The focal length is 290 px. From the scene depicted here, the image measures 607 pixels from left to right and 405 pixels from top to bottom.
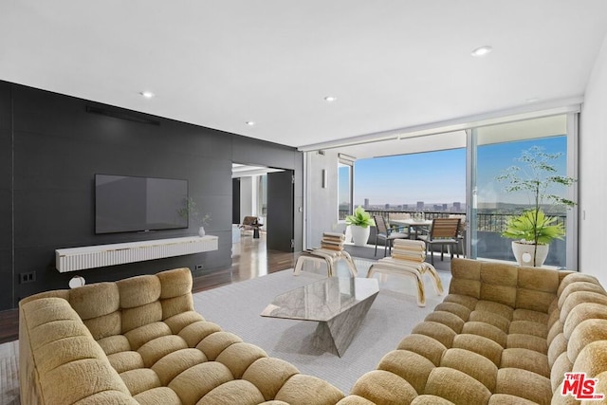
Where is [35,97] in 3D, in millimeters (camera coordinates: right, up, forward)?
(-3119, 1226, 3400)

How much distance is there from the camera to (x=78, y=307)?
66.9 inches

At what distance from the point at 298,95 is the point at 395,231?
4.63 m

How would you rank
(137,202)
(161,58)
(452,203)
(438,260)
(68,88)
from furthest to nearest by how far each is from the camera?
(452,203), (438,260), (137,202), (68,88), (161,58)

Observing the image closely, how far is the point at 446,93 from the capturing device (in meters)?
3.47

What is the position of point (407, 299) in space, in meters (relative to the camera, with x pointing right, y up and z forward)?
(1.31, -1.22, 3.69)

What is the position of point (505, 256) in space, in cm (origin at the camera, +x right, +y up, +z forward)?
(316, -84, 456)

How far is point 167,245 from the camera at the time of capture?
4195mm

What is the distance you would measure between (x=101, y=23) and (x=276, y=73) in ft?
4.76

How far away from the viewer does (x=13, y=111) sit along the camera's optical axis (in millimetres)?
3250

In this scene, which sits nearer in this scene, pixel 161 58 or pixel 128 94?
pixel 161 58

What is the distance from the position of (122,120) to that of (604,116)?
5324 mm

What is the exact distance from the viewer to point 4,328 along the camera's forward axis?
2.80m

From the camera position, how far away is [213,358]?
61.4 inches

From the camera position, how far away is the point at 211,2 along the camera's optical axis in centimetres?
191

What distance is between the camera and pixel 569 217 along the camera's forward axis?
395 cm

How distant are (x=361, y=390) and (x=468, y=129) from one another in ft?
15.4

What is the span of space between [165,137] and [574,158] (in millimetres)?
5828

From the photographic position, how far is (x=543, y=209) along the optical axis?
4.23 m

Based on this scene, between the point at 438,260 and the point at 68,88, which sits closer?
the point at 68,88

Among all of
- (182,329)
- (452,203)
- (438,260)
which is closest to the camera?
(182,329)

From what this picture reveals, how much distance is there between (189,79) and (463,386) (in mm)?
3374

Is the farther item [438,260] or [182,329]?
[438,260]
